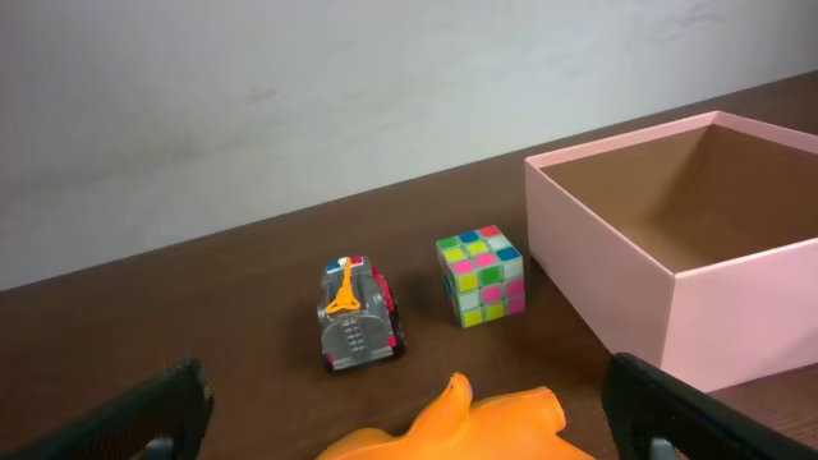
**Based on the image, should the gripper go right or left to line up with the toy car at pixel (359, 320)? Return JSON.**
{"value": "left"}

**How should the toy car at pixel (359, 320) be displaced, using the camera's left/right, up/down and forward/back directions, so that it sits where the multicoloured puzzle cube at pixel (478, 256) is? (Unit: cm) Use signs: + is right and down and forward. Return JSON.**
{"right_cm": 9.0, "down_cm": -4.2, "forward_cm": 4.6}

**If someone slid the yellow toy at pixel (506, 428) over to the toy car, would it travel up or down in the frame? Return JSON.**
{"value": "up"}

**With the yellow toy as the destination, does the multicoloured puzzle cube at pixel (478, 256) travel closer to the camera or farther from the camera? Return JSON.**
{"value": "closer"}

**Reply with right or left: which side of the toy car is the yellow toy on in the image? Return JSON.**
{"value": "right"}

